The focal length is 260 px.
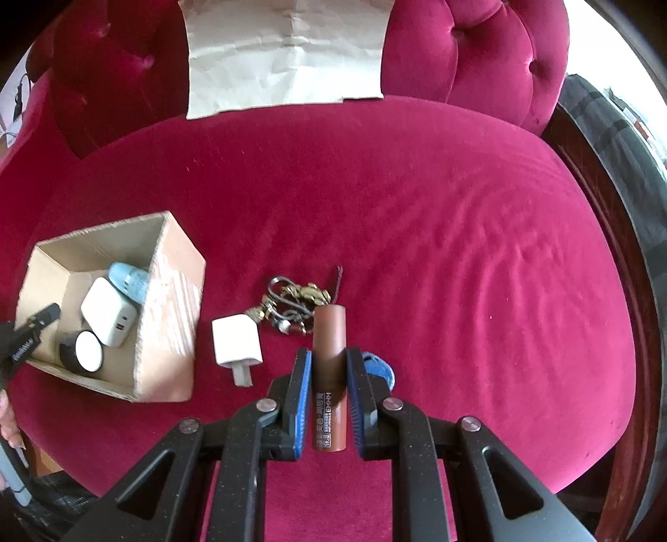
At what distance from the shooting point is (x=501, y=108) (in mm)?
250

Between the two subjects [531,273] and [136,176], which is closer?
[531,273]

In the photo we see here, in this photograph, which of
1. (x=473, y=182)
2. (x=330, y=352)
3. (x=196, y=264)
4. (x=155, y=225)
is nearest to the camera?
(x=330, y=352)

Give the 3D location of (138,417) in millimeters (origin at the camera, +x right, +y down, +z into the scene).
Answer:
(-166, 113, 154)

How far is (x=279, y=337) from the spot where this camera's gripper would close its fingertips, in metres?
0.064

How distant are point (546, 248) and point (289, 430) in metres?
0.288

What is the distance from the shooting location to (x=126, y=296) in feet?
0.583

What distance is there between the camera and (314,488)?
0.136 meters

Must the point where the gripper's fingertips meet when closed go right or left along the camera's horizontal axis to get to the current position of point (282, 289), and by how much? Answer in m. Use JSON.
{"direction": "left", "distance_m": 0.038}

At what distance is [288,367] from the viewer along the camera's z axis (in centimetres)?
17.2

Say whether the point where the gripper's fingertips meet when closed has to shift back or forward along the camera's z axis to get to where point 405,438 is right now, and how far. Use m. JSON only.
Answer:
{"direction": "back", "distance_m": 0.069}

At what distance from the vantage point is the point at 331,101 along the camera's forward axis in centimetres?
30.4

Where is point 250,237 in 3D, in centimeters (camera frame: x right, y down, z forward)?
(-7.0, -4.3, 21.6)

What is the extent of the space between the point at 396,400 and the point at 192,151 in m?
0.364

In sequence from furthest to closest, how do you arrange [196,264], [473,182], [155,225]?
[473,182] → [196,264] → [155,225]

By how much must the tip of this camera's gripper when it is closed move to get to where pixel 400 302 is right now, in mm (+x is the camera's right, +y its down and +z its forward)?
(52, -24, 57)

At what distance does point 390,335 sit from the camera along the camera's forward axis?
17.8 cm

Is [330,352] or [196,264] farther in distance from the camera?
[196,264]

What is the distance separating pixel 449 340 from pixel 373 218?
0.119 meters

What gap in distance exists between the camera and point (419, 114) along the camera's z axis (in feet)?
0.946

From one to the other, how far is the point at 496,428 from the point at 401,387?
0.089m

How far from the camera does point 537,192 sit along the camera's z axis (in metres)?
0.229

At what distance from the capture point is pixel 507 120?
26.1 cm

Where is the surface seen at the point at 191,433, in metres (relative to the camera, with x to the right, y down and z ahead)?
(-0.042, 0.044, 0.060)

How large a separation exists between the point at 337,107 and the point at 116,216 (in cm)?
33.7

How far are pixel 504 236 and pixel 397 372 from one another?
0.553ft

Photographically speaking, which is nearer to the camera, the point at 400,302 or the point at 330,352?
the point at 330,352
